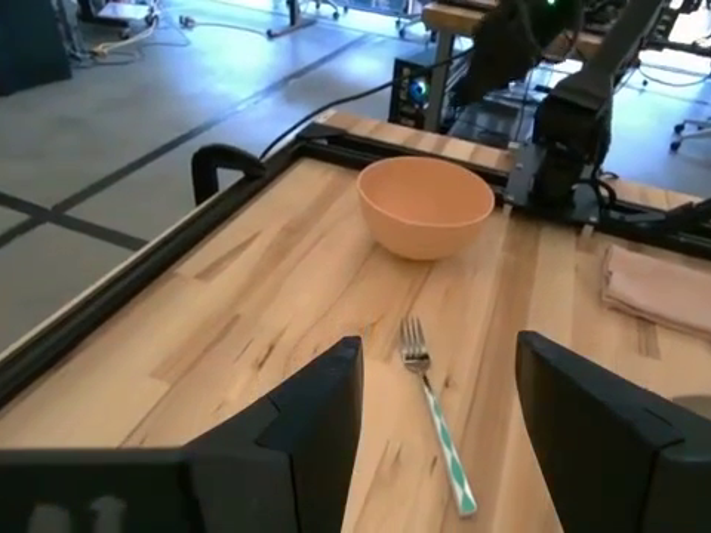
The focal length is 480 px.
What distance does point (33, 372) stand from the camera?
1.263 ft

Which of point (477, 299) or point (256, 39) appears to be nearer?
point (477, 299)

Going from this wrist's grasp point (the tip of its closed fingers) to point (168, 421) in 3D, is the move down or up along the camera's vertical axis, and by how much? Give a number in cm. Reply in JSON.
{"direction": "down", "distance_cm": 9.5}

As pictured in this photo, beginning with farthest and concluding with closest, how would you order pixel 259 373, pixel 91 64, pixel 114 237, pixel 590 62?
pixel 91 64 > pixel 114 237 > pixel 590 62 > pixel 259 373

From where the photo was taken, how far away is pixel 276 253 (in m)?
0.533

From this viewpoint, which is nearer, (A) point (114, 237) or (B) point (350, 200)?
(B) point (350, 200)

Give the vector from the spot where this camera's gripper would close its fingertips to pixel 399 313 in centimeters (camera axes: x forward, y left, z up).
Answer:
(36.4, -2.5, -2.6)

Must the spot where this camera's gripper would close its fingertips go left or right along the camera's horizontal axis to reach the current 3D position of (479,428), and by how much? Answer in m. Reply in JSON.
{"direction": "right", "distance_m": 0.080}

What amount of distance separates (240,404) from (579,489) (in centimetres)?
33.7

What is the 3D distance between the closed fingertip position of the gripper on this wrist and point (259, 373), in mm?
319

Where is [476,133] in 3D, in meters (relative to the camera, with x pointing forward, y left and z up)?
(2.457, -0.630, 0.688)

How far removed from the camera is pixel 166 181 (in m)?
2.274

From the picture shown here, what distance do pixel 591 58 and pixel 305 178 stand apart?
1.280 feet

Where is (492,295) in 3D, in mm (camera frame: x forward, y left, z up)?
(501, -146, -31)

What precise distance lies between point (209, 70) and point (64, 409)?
3558 mm

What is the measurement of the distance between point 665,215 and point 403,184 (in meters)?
0.341

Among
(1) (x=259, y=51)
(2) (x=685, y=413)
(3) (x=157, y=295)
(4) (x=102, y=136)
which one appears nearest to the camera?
(2) (x=685, y=413)

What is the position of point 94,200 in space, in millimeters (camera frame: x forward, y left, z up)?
(2101, 1095, 277)

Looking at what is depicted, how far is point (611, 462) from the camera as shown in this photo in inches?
2.57

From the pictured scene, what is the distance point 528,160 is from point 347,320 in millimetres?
410

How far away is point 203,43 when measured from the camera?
156.46 inches

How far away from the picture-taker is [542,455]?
89 millimetres

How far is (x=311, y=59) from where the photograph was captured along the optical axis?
386.1 cm

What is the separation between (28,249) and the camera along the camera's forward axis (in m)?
1.824

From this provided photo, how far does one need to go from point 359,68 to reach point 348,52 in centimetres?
45.7

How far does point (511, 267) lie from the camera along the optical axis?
541 mm

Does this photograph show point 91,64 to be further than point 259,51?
No
